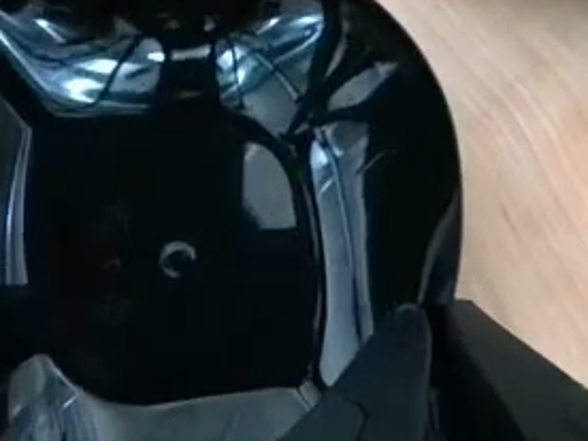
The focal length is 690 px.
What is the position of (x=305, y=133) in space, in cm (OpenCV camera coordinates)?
(0.2, -1.4, 10.9)

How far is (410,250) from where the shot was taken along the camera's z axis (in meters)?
0.112

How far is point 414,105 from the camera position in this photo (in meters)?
0.110

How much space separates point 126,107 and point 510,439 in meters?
0.074

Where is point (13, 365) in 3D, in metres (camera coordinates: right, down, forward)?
(-0.043, 0.022, 0.111)

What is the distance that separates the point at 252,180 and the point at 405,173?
0.081 feet

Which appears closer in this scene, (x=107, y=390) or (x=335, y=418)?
(x=335, y=418)

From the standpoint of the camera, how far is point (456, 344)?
0.087m

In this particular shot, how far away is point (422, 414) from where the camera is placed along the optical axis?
69mm

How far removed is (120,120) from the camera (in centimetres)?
10.8

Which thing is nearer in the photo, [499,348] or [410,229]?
[499,348]

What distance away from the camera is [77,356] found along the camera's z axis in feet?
0.365

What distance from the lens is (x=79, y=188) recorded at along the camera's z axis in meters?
0.109

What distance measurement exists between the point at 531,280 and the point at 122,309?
0.222ft

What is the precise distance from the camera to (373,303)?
0.366ft

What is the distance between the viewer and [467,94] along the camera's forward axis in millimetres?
113

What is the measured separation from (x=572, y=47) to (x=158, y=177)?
0.235 feet

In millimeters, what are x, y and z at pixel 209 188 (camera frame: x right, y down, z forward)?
(-13, -5, 109)

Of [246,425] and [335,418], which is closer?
[335,418]

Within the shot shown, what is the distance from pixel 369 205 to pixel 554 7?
4.6cm

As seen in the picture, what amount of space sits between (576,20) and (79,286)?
92 millimetres
